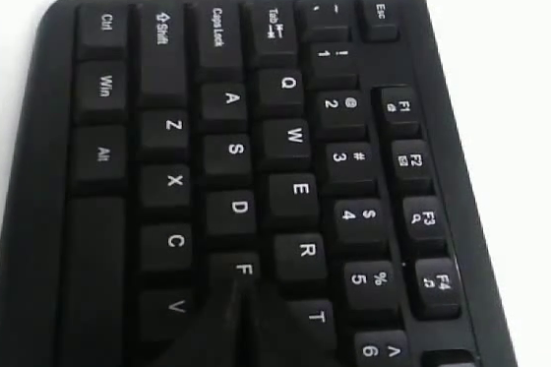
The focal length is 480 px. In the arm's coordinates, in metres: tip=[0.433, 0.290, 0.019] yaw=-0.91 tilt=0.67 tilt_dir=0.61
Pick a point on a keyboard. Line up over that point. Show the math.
Keyboard: at (248, 137)
Spot straight below the gripper: (239, 341)
Error right in the image ≈ 0.001 m
Error up in the image ≈ 0.062 m
Image right, in the arm's axes = (cos(yaw), sin(yaw)) = (cos(-0.91), sin(-0.91)) = (0.614, -0.790)
Image up, in the arm's axes = (-sin(yaw), cos(yaw)) = (0.790, 0.614)
Move = error right × image right + error up × image up = 0.001 × (0.614, -0.790) + 0.062 × (0.790, 0.614) = (0.050, 0.037) m
Goal = tip + move = (0.433, 0.290) + (0.050, 0.037) = (0.483, 0.327) m
Length of the move = √(0.050² + 0.037²) = 0.062 m
Lined up to begin with (within 0.02 m)? 0.062 ≥ 0.02, so no
